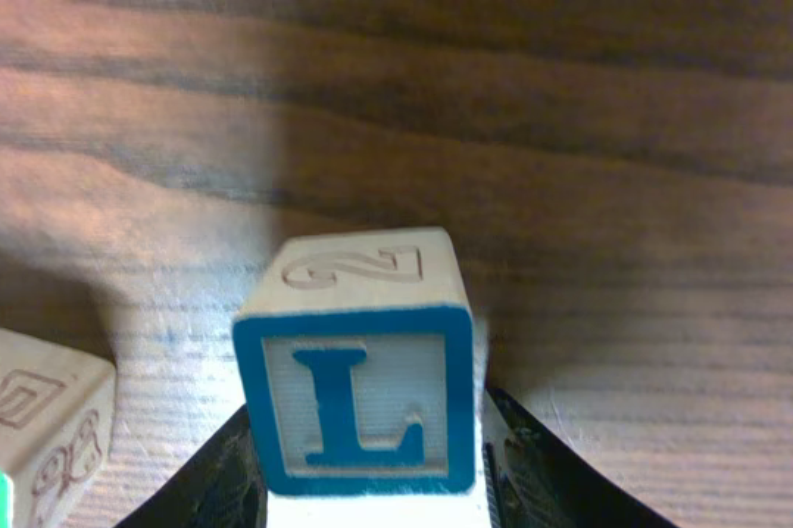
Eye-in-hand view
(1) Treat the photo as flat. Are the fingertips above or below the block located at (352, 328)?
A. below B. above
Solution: A
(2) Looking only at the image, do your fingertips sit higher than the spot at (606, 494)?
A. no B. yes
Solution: B
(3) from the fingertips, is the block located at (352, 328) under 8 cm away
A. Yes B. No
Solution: A
